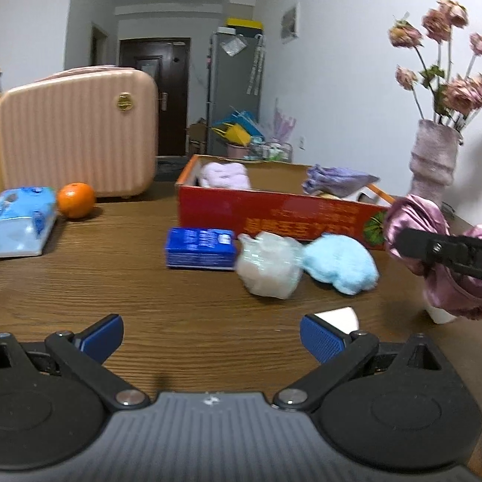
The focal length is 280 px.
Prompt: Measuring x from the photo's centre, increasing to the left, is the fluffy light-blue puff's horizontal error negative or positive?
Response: negative

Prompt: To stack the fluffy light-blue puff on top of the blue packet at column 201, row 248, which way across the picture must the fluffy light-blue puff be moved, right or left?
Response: left

